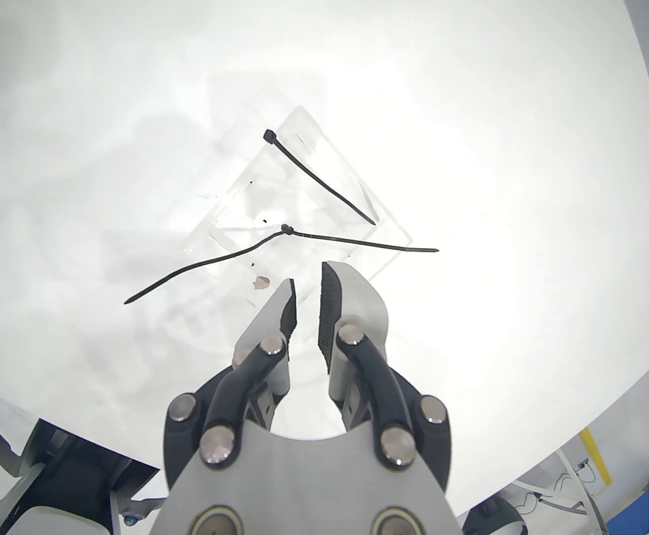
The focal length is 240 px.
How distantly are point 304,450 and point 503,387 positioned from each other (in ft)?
1.103

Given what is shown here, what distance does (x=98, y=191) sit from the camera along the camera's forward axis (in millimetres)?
143

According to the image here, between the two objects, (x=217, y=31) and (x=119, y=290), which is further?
(x=119, y=290)

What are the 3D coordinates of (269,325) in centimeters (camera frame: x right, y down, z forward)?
(-1.8, 2.5, 9.4)

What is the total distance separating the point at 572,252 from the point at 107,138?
1.314 ft

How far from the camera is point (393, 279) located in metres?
0.202

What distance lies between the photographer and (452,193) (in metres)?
0.185

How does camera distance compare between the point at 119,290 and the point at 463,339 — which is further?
the point at 463,339

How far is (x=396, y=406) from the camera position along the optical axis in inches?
2.45

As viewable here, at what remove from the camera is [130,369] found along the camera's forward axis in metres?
0.192

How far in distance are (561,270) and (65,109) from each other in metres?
0.422

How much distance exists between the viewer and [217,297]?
181mm

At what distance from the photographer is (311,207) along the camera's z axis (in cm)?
16.9

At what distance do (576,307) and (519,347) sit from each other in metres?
0.083

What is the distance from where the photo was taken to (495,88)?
16.3 centimetres

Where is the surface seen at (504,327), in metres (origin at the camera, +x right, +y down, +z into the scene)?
(0.196, 0.071, 0.245)

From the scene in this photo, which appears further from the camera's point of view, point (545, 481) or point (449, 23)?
point (545, 481)
